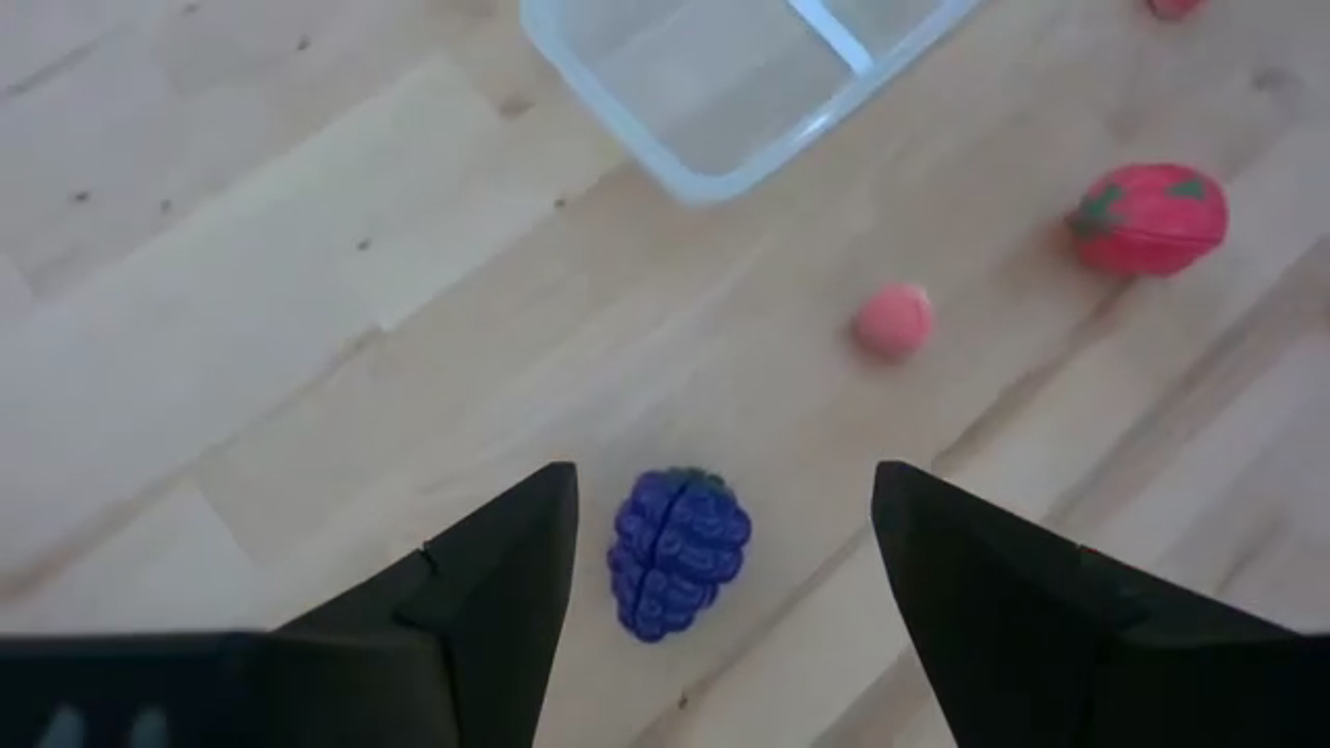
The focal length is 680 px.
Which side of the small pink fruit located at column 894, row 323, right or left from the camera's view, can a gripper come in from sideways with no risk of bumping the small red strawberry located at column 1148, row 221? Left
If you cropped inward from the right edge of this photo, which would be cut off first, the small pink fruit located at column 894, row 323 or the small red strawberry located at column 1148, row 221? The small red strawberry
